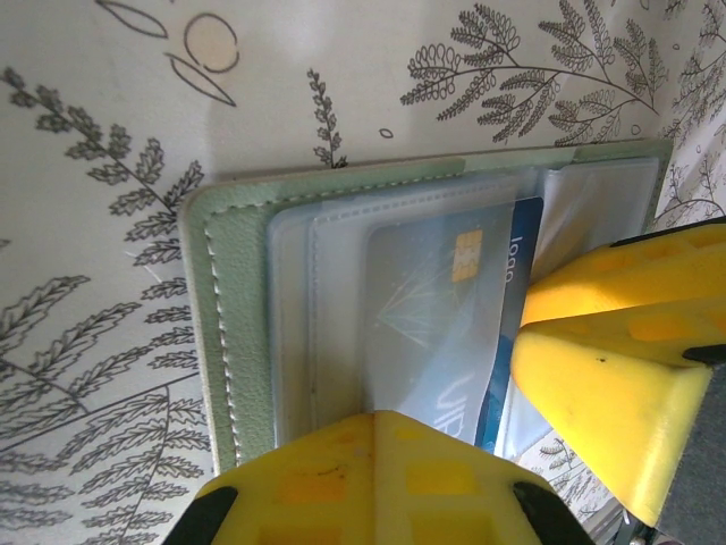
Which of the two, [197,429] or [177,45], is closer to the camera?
[177,45]

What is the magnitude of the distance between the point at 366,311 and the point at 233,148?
0.04 metres

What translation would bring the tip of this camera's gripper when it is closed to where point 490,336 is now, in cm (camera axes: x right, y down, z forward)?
(3.0, -1.8, 2.0)

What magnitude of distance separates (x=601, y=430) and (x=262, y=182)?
79 mm

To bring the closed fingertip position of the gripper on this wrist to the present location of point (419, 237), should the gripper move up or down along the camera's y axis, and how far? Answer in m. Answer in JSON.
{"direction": "up", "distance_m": 0.041}

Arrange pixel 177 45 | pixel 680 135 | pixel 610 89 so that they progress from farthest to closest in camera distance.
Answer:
pixel 680 135
pixel 610 89
pixel 177 45

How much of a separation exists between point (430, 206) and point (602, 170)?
71 mm

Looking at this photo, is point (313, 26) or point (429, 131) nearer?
point (313, 26)

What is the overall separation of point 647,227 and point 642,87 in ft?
0.18

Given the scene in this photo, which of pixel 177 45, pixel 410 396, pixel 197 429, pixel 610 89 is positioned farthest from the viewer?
pixel 610 89

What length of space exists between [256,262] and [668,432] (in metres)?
0.08

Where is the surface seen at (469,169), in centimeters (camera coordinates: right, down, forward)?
(2.2, -2.2, 9.6)

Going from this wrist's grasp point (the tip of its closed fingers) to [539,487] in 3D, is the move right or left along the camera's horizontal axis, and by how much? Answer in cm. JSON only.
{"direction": "right", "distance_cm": 2.3}

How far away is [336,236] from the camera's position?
0.08 metres

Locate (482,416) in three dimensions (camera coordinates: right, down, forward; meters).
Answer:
(0.033, 0.040, 0.124)

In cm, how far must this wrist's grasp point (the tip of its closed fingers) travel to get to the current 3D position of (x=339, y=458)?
2.3

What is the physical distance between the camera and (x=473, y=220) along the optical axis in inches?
3.84

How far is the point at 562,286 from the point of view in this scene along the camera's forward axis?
117mm

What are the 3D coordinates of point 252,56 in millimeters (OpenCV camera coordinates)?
(-16, -31, 63)

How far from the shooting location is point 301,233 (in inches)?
2.88

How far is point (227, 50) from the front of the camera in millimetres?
61

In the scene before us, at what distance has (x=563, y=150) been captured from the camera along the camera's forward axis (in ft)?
0.38

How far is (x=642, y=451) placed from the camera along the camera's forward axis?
0.08m

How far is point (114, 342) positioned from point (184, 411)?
0.02 meters

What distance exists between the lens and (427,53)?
0.08 meters

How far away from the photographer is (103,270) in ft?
0.20

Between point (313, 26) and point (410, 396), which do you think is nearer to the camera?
point (313, 26)
